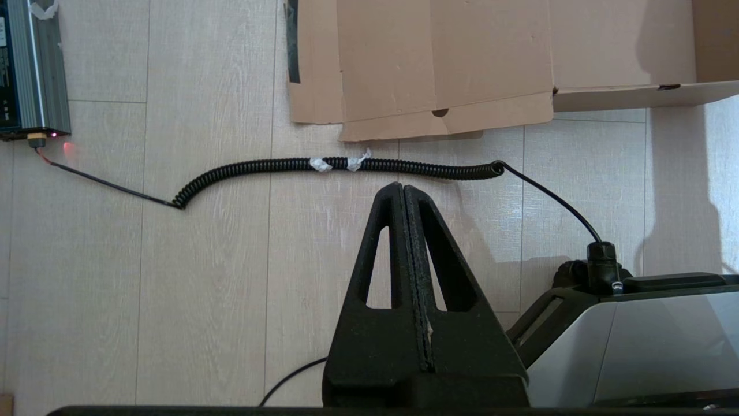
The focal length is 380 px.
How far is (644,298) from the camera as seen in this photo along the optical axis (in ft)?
1.276

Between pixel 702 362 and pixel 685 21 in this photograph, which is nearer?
pixel 702 362

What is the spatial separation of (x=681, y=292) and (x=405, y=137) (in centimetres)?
38.3

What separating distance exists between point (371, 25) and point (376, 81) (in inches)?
3.55

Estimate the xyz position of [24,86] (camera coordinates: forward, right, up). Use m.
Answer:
(0.546, -0.506, 0.185)

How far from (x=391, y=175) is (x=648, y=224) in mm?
436

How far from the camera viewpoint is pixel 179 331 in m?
0.615

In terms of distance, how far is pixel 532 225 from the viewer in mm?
617

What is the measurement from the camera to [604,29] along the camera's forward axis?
0.619m

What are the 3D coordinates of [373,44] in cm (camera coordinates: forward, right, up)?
(59.6, 0.6, 26.7)

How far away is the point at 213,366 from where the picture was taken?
0.615 m

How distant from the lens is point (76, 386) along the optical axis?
2.025ft

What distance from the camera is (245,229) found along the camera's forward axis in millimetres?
614

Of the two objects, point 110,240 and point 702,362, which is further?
point 110,240

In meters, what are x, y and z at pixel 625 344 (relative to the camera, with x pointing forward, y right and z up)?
(0.392, 0.270, -0.139)

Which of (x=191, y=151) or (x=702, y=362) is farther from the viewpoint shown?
(x=191, y=151)

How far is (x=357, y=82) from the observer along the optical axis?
1.980 ft

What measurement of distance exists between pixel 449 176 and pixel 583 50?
319 millimetres

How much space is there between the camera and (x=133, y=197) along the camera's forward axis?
61.3 centimetres

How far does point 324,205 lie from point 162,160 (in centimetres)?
27.6

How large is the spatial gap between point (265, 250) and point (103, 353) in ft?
1.053
